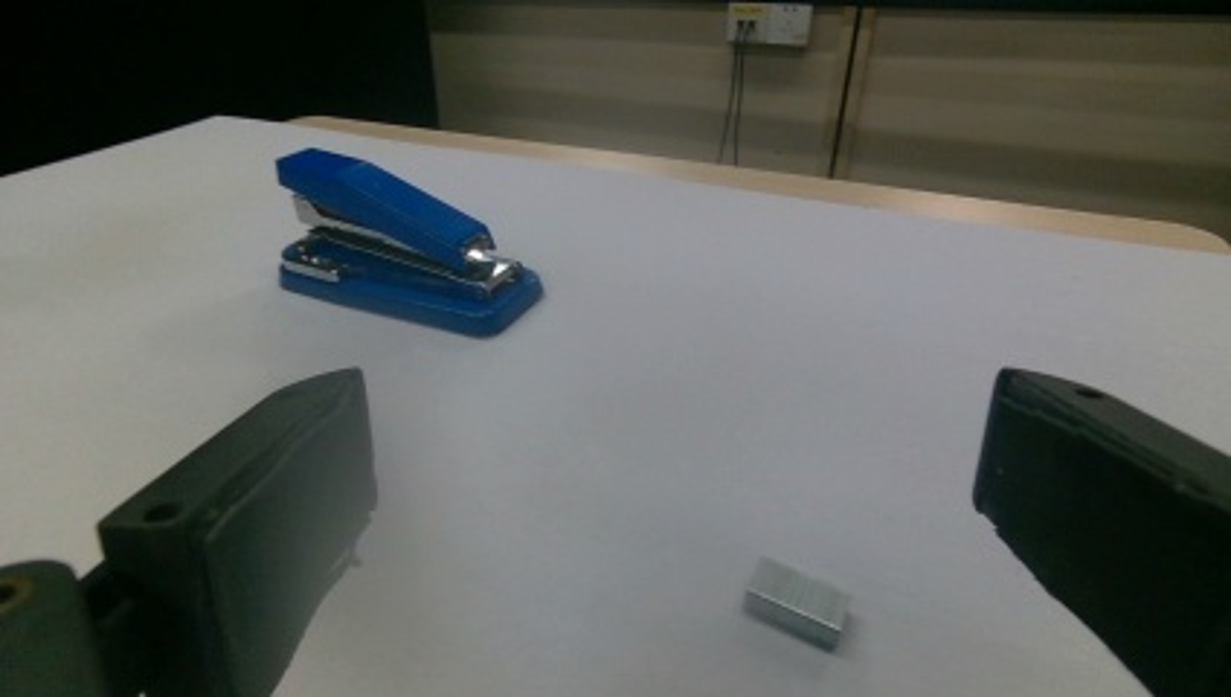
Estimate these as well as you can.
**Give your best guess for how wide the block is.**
roughly 1.5 cm

